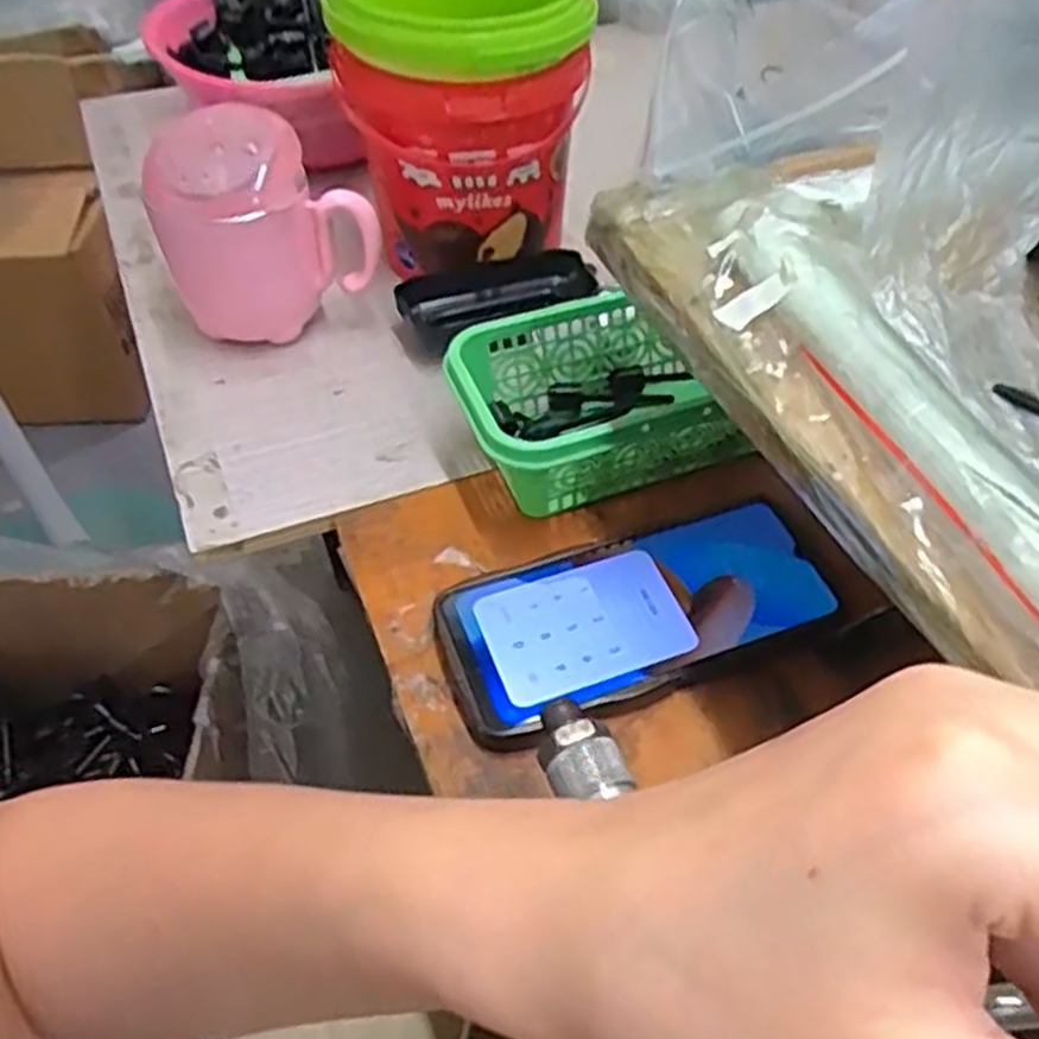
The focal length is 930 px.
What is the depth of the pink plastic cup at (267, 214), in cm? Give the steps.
Edges: (149, 223), (379, 223)
Real span parallel to the image plane ≈ 12.4 cm
Apparent span = 379 - 149 = 230 px
Depth = focal length * real span / apparent span = 930 * 12.4 / 230 = 50.1 cm
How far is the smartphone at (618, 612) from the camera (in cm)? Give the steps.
Edges: (449, 679), (808, 558)
Real span parallel to the image plane ≈ 16.0 cm
Apparent span = sqrt((808 - 449)^2 + (679 - 558)^2) = 379 px
Depth = focal length * real span / apparent span = 930 * 16.0 / 379 = 39.3 cm
